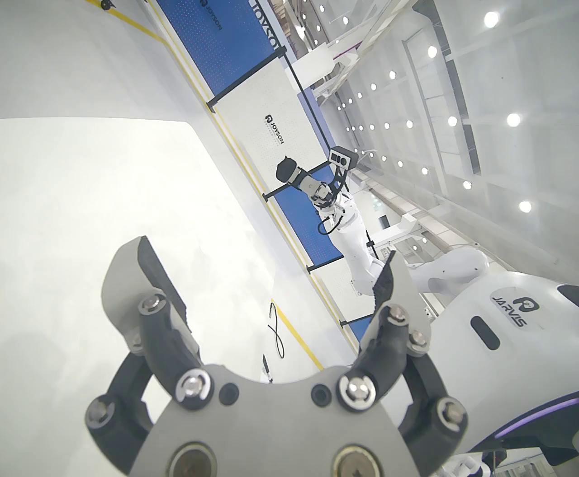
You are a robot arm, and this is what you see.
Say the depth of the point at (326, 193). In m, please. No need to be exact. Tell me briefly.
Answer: The z-distance from the camera to the point at (326, 193) is 0.5 m.
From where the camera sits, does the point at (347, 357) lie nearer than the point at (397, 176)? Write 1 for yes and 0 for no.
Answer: 1
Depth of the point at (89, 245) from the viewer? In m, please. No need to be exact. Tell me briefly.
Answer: The distance from the camera to the point at (89, 245) is 0.3 m.
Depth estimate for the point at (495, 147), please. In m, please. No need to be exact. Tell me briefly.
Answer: Looking through the camera, the point at (495, 147) is about 3.6 m away.
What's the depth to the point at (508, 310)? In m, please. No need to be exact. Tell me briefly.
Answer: Looking through the camera, the point at (508, 310) is about 0.3 m away.
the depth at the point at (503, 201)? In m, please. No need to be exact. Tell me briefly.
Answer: The point at (503, 201) appears at a camera distance of 3.9 m.
